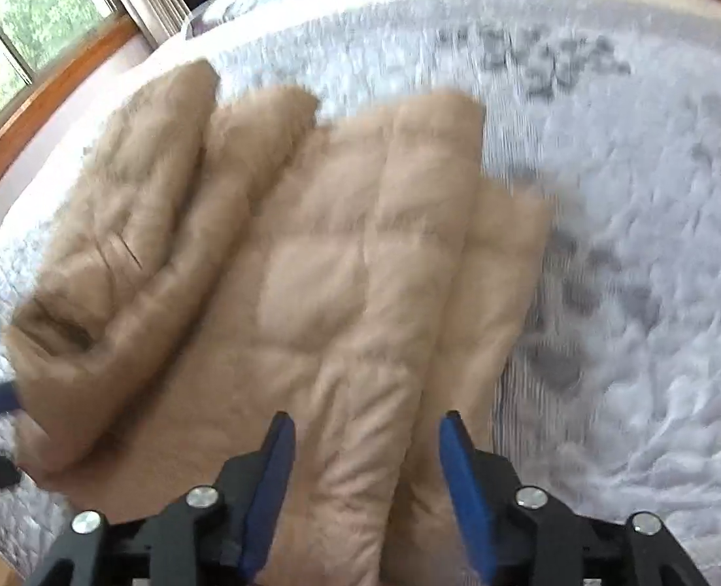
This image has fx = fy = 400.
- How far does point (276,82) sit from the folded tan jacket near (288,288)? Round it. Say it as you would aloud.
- thirty-three centimetres
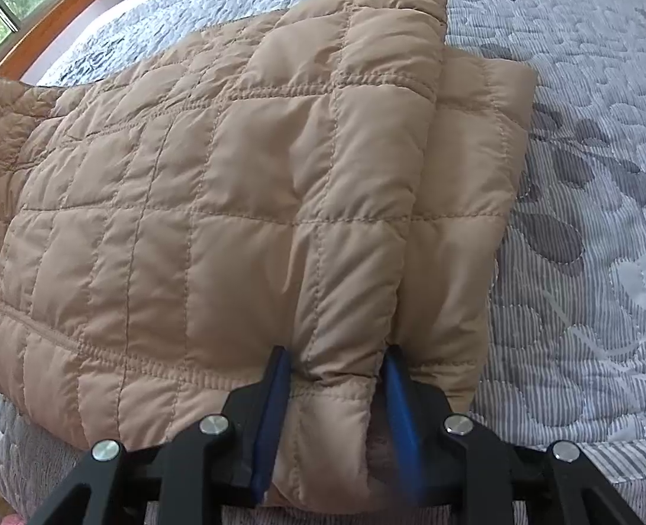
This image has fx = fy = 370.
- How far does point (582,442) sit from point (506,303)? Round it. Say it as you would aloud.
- six centimetres
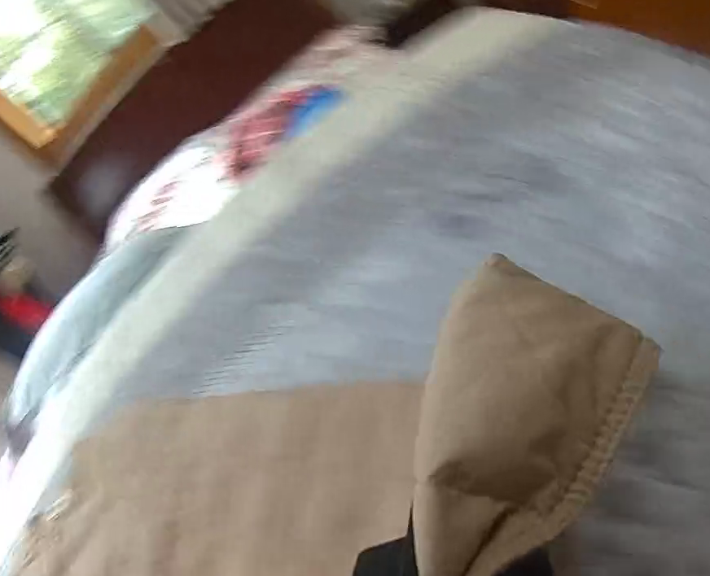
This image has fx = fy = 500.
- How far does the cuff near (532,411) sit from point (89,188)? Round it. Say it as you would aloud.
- two hundred eighty-eight centimetres
